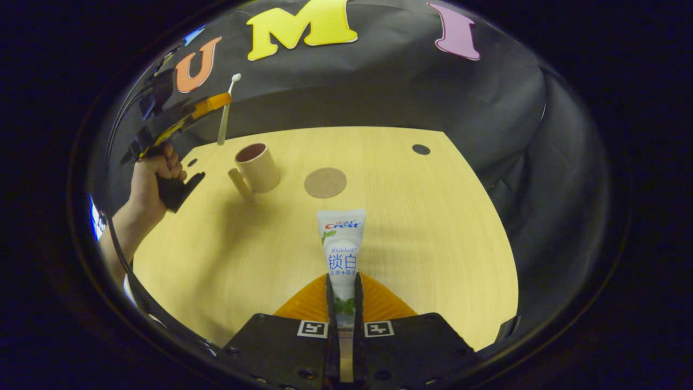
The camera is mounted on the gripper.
How far away does the cream cup at pixel (257, 167) sit from the point where this was shot?
Answer:
In camera coordinates, the cream cup at pixel (257, 167) has a depth of 313 mm.
In the real world, how wide is the round brown coaster at pixel (325, 182)?
Answer:
The width of the round brown coaster at pixel (325, 182) is 95 mm.
How long would a straight line from the pale wooden desktop at pixel (433, 227) to the white toothpaste tube at pixel (341, 244) be?
Answer:
The segment joining the pale wooden desktop at pixel (433, 227) and the white toothpaste tube at pixel (341, 244) has a length of 219 mm.
What's the 3D distance the round brown coaster at pixel (325, 182) to the cream cup at pixel (257, 167)?
Answer:
Taking depth into account, the round brown coaster at pixel (325, 182) and the cream cup at pixel (257, 167) are 151 mm apart.
